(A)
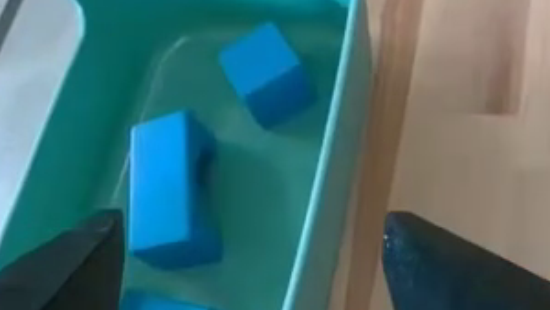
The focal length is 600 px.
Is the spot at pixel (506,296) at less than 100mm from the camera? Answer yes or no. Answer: yes
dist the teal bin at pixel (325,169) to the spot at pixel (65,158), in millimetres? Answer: 145
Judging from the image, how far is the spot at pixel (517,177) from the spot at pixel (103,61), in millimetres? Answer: 189
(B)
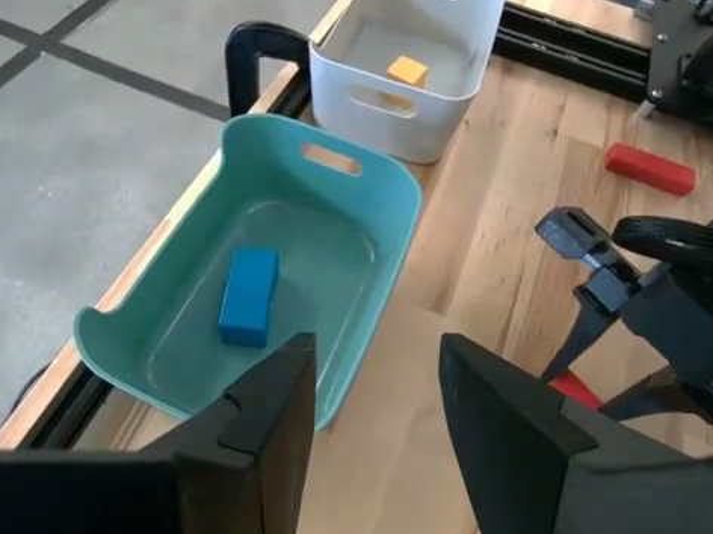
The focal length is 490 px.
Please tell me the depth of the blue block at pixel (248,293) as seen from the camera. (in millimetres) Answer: 313
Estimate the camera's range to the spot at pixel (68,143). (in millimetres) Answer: 1448
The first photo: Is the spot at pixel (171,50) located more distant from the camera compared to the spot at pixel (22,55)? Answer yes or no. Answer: no
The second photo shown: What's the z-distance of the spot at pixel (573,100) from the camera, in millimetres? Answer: 508
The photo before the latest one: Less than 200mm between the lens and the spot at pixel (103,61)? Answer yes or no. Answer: no
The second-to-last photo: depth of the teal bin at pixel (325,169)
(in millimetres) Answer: 171
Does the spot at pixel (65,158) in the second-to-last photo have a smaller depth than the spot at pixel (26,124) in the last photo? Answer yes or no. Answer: yes
